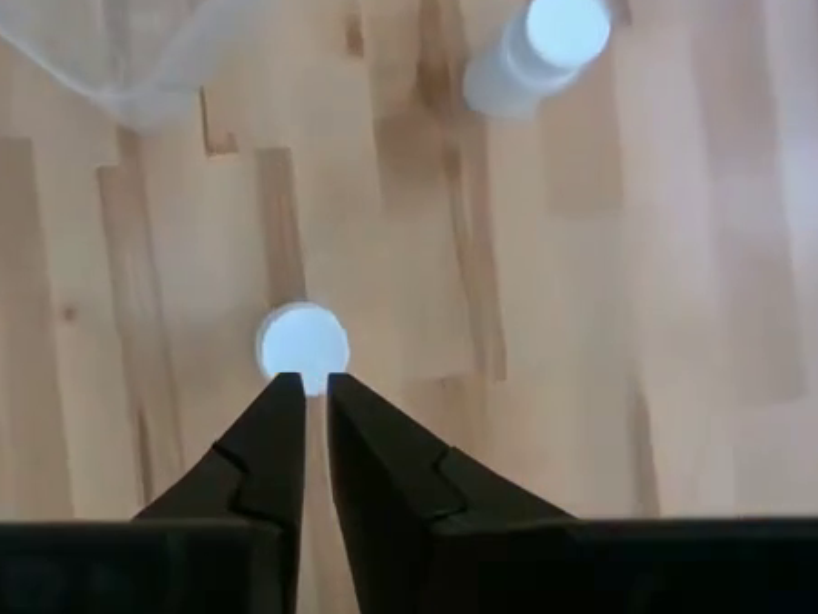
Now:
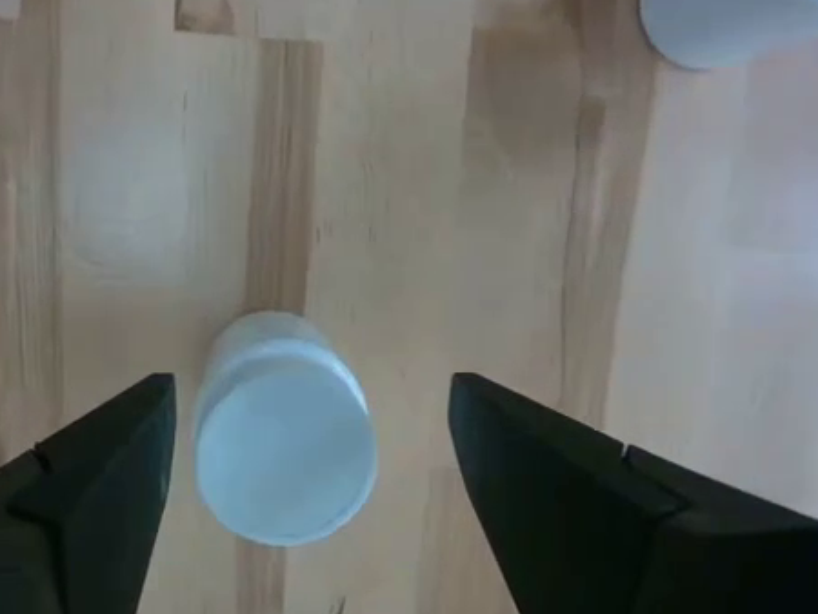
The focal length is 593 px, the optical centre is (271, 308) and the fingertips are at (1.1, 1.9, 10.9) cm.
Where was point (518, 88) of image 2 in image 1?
[406, 147]
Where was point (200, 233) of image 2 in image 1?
[239, 265]
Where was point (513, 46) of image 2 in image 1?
[399, 124]
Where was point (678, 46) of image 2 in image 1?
[491, 108]
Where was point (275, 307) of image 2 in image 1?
[290, 300]
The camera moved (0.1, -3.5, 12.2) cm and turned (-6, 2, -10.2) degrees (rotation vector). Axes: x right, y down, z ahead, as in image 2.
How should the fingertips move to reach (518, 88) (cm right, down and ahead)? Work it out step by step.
In image 1: (406, 147)
Lens distortion: small
Corrected for the turn = (406, 147) rotated by (6, -2, 10.2) degrees = (421, 106)
Parallax in x = 421 − 518 = -97 px
Pixels from centre = 421 − 271 = 150 px
Depth = (focal length × move right − pixels from centre × move ahead) ÷ parallax = (593 × 0.1 − 150 × 12.2) ÷ (-97) = (59.3 − 1830) ÷ (-97) = -1770.7 ÷ (-97) = 18.3 cm
Right of the camera = (x − centre x) × depth ÷ focal length = (518 − 271) × 18.3 ÷ 593 = 7.6 cm
Down from the camera = (y − centre y) × depth ÷ focal length = (88 − 308) × 18.3 ÷ 593 = -6.8 cm
Offset = (right, down, depth) − fingertips = (7.6, -6.8, 18.3) − (1.1, 1.9, 10.9) = (6.5, -8.7, 7.4) cm
Would the fingertips close on that exact spot? no
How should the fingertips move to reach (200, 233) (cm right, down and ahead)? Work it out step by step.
In image 1: (239, 265)
Lens distortion: small
Corrected for the turn = (239, 265) rotated by (6, -2, 10.2) degrees = (232, 195)
Parallax in y = 195 − 233 = -38 px
Pixels from centre = 195 − 308 = -113 px
Depth = (focal length × move down − pixels from centre × move ahead) ÷ parallax = (593 × (-3.5) − (-113) × 12.2) ÷ (-38) = (-2075.5 − (-1378.6)) ÷ (-38) = -696.9 ÷ (-38) = 18.3 cm
Right of the camera = (x − centre x) × depth ÷ focal length = (200 − 271) × 18.3 ÷ 593 = -2.2 cm
Down from the camera = (y − centre y) × depth ÷ focal length = (233 − 308) × 18.3 ÷ 593 = -2.3 cm
Offset = (right, down, depth) − fingertips = (-2.2, -2.3, 18.3) − (1.1, 1.9, 10.9) = (-3.3, -4.2, 7.4) cm
Would the fingertips close on that exact spot? no
